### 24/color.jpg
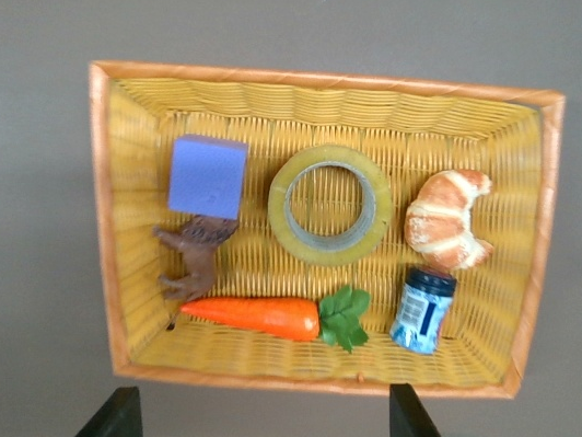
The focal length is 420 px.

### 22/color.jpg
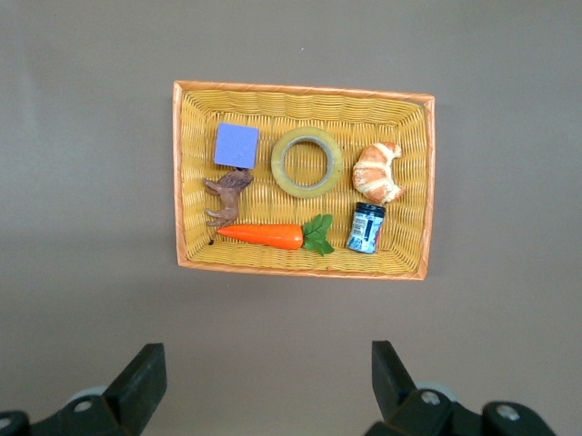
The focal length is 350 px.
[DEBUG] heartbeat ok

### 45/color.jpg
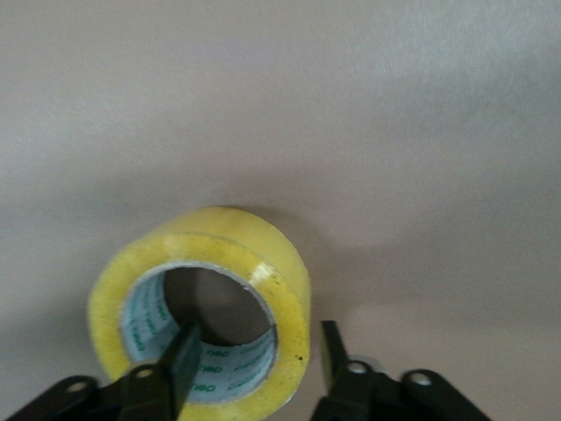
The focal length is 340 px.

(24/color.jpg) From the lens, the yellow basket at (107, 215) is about 14.3 in away.
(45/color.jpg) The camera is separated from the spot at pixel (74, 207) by 8.0 in.
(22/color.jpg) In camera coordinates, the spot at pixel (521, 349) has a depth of 24.7 in.
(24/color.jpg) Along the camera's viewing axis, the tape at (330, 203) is 16.9 in out.
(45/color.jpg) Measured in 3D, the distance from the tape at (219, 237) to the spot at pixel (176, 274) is 2.7 in.
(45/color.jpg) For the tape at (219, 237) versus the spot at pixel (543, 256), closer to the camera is the tape at (219, 237).
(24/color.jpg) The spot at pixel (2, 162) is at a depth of 16.7 in.
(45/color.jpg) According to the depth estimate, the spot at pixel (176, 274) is 7.8 in from the camera.
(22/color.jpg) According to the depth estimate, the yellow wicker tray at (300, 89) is 20.3 in from the camera.
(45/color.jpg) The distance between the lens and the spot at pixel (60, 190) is 7.9 in.
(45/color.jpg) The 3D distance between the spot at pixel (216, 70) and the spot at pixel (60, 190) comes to 4.6 in.
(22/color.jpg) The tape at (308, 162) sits 23.3 in from the camera.
